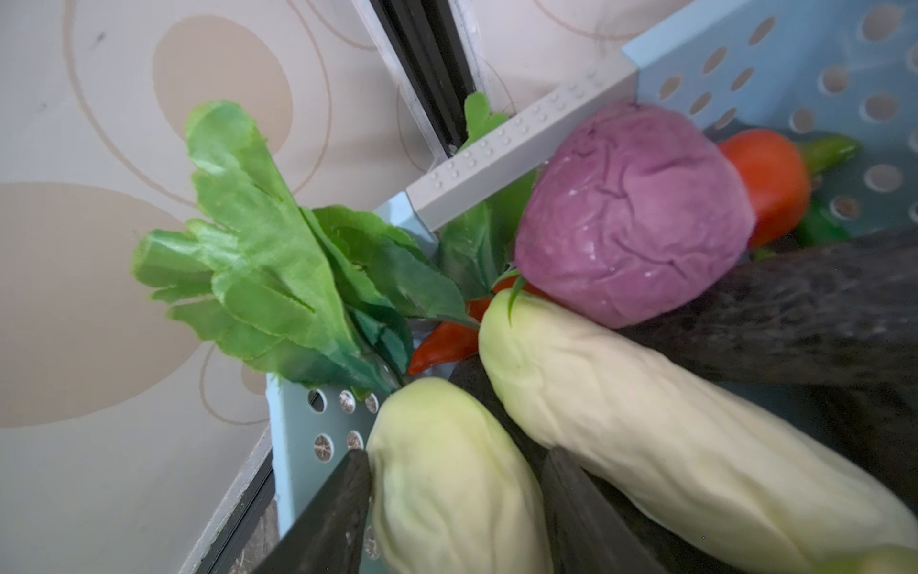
[INFO] jaws-to-green leaf at pixel (258, 238) translation: left 50 mm, up 61 mm, forward 20 mm
[INFO] fingertip offset to the purple cabbage at pixel (631, 213): right 43 mm, up 68 mm, forward 14 mm
[INFO] Euclidean distance to the pale cabbage at pixel (447, 496) from fingertips: 21 mm
